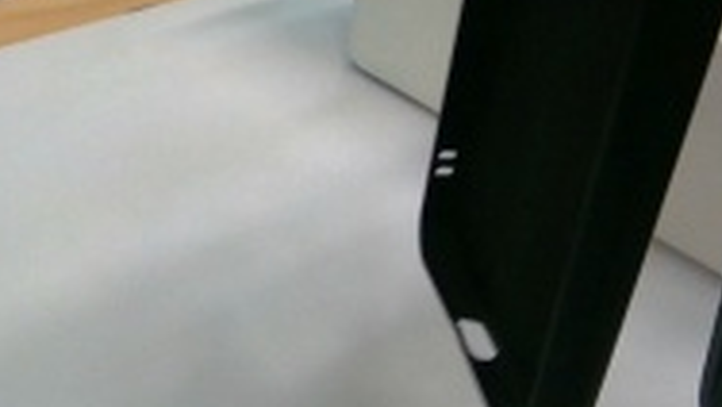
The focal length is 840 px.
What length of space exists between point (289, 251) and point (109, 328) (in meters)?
0.083

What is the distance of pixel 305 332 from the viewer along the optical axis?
1.005 ft

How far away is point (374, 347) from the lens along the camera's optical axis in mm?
307

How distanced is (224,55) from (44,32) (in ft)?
0.402

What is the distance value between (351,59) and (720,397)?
15.21 inches

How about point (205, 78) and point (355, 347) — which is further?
point (205, 78)

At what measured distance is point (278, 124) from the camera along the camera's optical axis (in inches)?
16.29

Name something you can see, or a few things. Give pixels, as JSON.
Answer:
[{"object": "phone case", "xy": [577, 105]}]

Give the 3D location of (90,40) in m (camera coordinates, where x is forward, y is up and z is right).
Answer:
(0.451, 0.092, -0.152)

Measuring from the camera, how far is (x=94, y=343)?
11.10 inches

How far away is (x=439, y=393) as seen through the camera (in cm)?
29.6

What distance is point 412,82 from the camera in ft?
1.444

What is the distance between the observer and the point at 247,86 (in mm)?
438

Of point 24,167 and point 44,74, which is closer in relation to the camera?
point 24,167

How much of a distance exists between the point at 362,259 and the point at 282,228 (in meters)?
0.036

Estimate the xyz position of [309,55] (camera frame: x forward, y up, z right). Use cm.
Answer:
(47.6, 8.4, -3.1)

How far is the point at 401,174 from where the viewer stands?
0.397 meters
